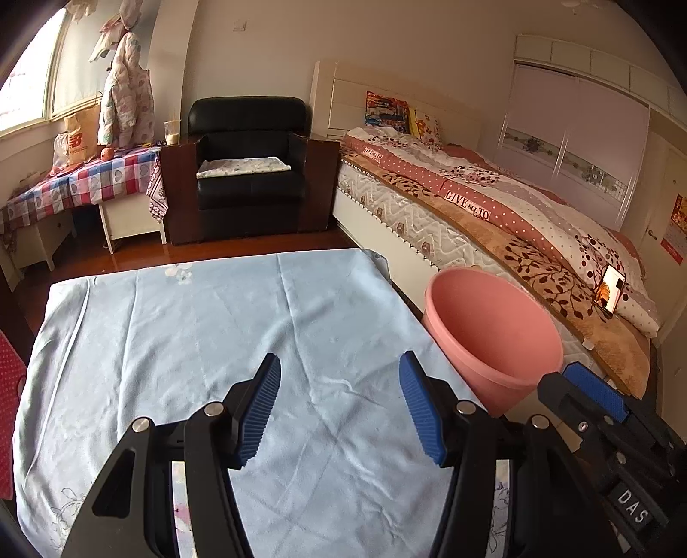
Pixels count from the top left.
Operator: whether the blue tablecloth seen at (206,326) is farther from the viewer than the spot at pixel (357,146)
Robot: no
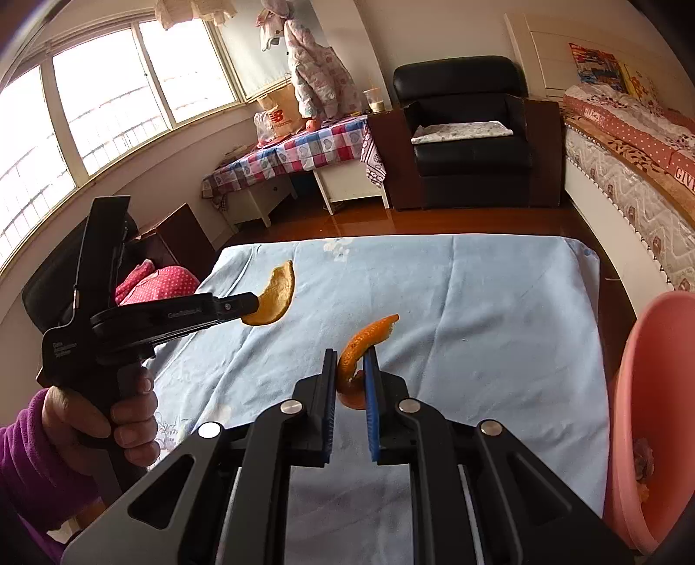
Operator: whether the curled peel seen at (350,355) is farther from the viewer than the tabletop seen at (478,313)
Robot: no
